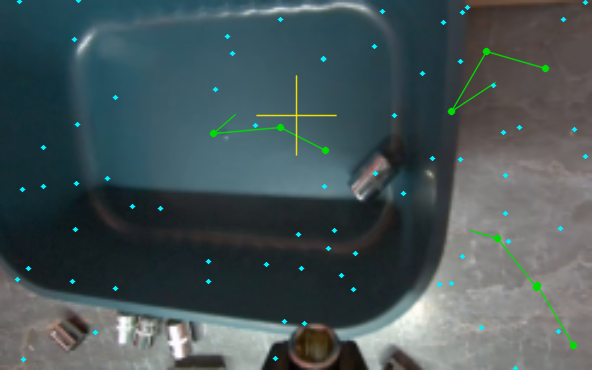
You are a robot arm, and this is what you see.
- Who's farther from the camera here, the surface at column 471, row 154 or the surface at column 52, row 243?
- the surface at column 52, row 243
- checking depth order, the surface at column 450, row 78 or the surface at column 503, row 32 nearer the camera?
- the surface at column 450, row 78
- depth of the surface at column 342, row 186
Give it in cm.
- 17.5 cm
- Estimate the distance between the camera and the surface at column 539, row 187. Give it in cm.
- 15.1 cm
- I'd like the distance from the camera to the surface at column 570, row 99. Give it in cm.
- 14.2 cm
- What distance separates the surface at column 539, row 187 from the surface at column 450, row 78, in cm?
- 10.5 cm
